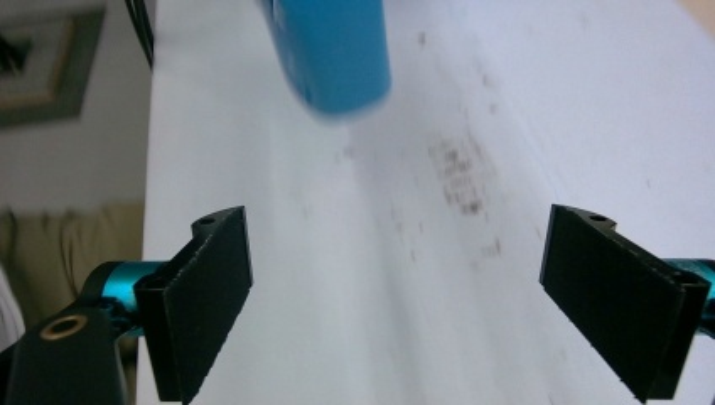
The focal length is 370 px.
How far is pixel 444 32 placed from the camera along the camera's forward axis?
0.349 m

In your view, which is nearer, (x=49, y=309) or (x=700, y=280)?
(x=700, y=280)

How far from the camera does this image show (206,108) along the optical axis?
324mm

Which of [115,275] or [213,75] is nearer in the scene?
[115,275]

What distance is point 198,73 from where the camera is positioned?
0.345 m

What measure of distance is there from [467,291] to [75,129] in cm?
149.0

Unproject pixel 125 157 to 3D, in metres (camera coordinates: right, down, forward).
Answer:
(-0.752, -0.143, 1.184)

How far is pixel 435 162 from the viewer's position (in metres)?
0.283

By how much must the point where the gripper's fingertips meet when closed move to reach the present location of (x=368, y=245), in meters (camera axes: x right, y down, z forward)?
(-0.001, 0.024, 0.143)

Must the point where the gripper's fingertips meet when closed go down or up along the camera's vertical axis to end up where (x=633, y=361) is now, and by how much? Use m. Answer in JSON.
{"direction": "down", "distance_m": 0.024}

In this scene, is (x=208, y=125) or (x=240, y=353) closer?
(x=240, y=353)

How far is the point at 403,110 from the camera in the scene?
1.013ft

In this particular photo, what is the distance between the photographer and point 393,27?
35.7 centimetres

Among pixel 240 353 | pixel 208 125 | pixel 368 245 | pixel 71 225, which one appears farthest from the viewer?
pixel 71 225

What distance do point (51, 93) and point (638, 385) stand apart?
177.8 centimetres

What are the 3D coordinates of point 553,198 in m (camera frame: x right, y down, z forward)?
(0.142, -0.003, 0.262)

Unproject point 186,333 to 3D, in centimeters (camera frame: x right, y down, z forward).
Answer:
(-3.1, 2.4, 6.7)

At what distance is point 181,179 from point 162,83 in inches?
4.51

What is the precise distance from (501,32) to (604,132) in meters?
0.133

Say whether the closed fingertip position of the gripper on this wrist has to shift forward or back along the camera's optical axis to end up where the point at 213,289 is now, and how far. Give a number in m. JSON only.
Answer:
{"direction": "back", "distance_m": 0.034}

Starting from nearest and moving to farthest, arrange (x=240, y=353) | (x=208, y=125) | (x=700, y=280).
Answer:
(x=700, y=280), (x=240, y=353), (x=208, y=125)

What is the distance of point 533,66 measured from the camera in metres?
0.322

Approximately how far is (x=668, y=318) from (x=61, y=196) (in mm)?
1453

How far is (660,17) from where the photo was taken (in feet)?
1.116

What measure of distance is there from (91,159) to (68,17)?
788 millimetres

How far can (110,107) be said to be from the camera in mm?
1290

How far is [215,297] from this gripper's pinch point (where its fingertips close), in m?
0.054
